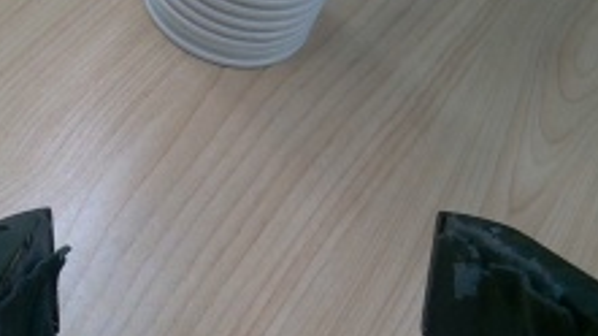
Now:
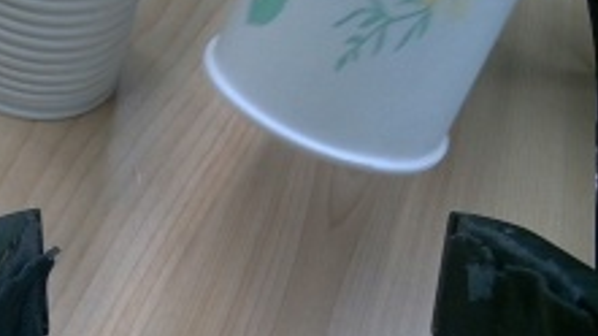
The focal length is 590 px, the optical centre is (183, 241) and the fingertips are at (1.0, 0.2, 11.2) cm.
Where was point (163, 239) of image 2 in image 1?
[338, 198]
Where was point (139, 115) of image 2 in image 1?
[324, 73]
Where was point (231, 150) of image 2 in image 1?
[413, 120]
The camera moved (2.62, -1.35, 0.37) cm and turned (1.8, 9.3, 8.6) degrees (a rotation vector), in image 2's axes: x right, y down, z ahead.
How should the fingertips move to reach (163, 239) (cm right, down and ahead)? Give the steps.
Same point in image 1: (338, 198)
Lens distortion: small
Corrected for the turn = (338, 198) rotated by (-1.8, -9.3, -8.6) degrees = (233, 203)
Shift in x = 233 - 163 = 70 px
Pixels from centre = 233 - 183 = 50 px
Depth = (focal length * move right - pixels from centre * move ahead) / shift = (590 * 2.62 - 50 * 0.37) / 70 = (1545.8 - 18.5) / 70 = 1527.3 / 70 = 21.8 cm
Right of the camera = (x - centre x) * depth / focal length = (163 - 183) * 21.8 / 590 = -0.7 cm
Down from the camera = (y - centre y) * depth / focal length = (239 - 241) * 21.8 / 590 = -0.1 cm
From the fingertips = (right, down, depth) - fingertips = (-0.7, -0.1, 21.8) - (1.0, 0.2, 11.2) = (-1.7, -0.3, 10.6) cm
Between the fingers? no
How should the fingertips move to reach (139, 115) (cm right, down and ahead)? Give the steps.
Same point in image 1: (324, 73)
Lens distortion: small
Corrected for the turn = (324, 73) rotated by (-1.8, -9.3, -8.6) degrees = (201, 85)
Shift in x = 201 - 139 = 62 px
Pixels from centre = 201 - 183 = 18 px
Depth = (focal length * move right - pixels from centre * move ahead) / shift = (590 * 2.62 - 18 * 0.37) / 62 = (1545.8 - 6.66) / 62 = 1539.14 / 62 = 24.8 cm
Right of the camera = (x - centre x) * depth / focal length = (139 - 183) * 24.8 / 590 = -1.8 cm
Down from the camera = (y - centre y) * depth / focal length = (115 - 241) * 24.8 / 590 = -5.3 cm
From the fingertips = (right, down, depth) - fingertips = (-1.8, -5.3, 24.8) - (1.0, 0.2, 11.2) = (-2.8, -5.5, 13.6) cm
Between the fingers? no
